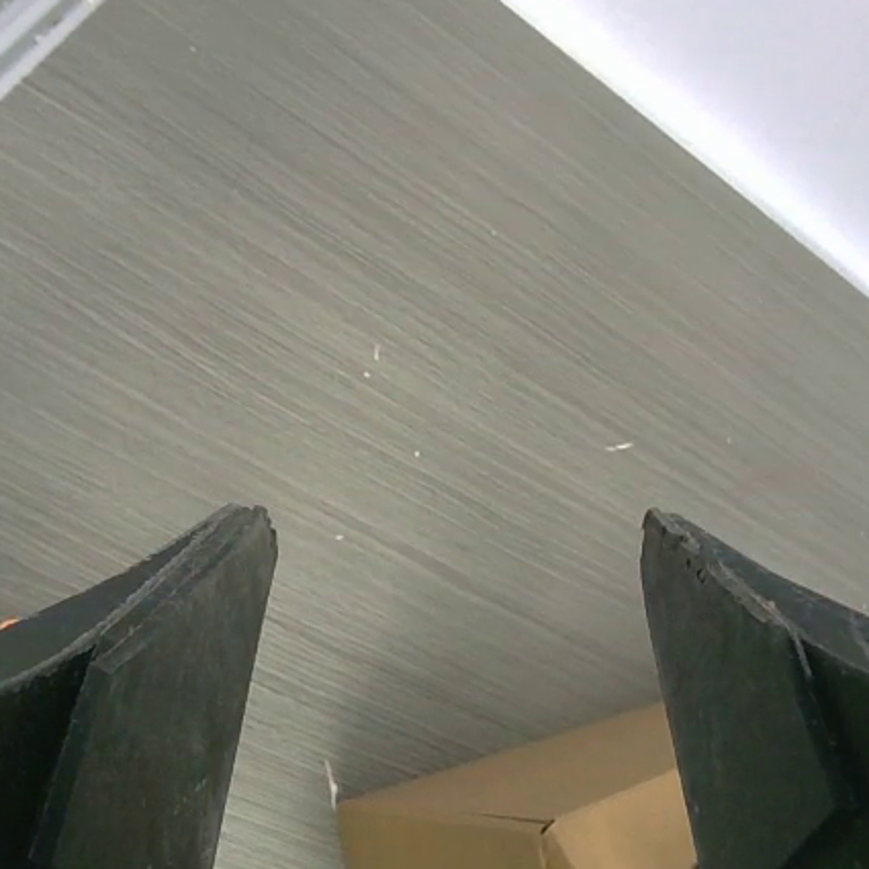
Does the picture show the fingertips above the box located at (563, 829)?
yes
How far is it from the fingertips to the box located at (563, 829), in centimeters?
13.9
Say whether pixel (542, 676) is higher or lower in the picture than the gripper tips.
lower
